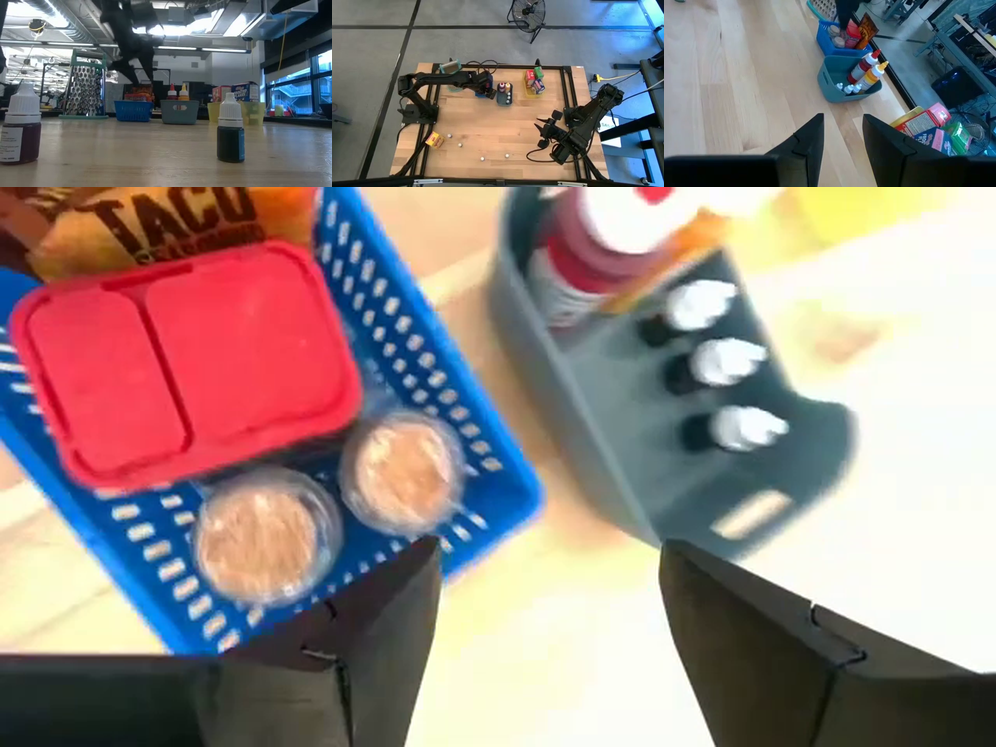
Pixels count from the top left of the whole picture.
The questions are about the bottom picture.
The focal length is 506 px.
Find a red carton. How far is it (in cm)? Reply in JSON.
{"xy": [189, 356], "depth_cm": 11.4}
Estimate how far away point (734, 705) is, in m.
0.078
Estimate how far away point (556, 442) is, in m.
0.222
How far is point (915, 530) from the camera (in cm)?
28.5
